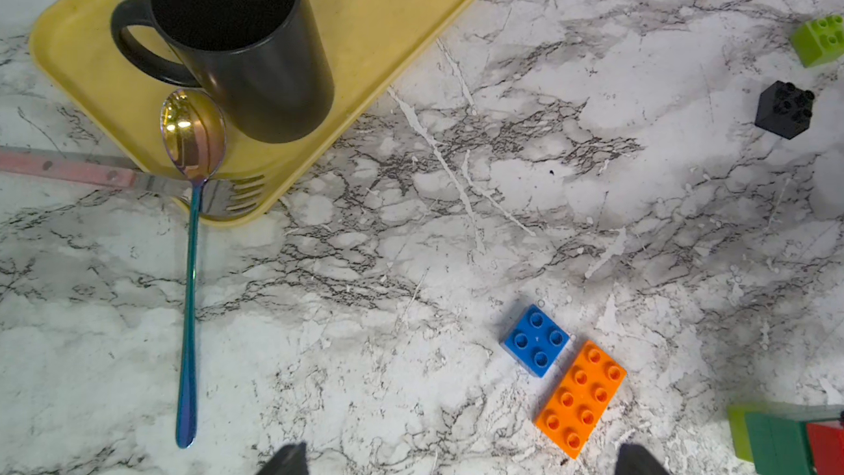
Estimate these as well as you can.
Measured across, the orange oblong brick at x=586, y=391 comes to 3.1 centimetres.
Of the lime square brick at x=824, y=39 and the orange oblong brick at x=586, y=391, the more distant from the viewpoint is the lime square brick.
